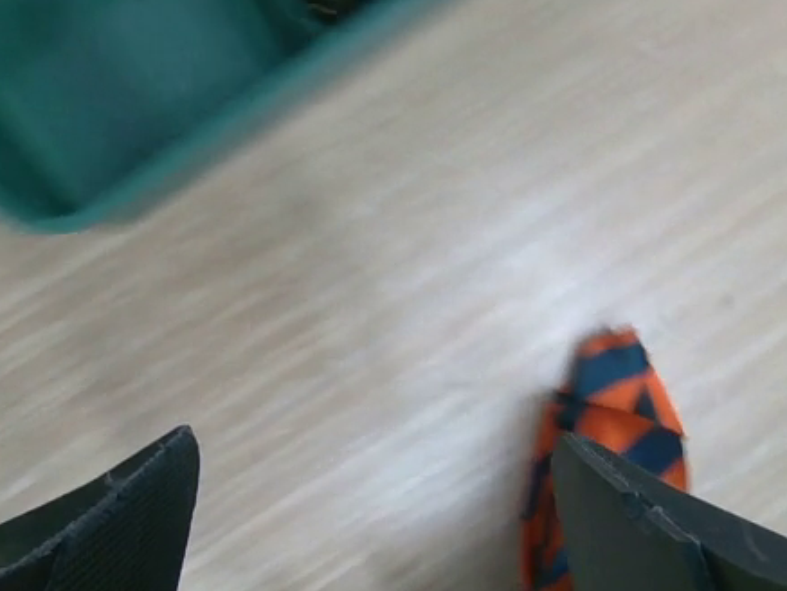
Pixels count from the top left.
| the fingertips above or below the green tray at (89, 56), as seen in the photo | below |
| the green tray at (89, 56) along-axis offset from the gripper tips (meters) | 0.20 |
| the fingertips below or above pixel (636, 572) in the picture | above |
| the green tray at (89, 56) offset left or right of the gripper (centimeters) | 12 left |
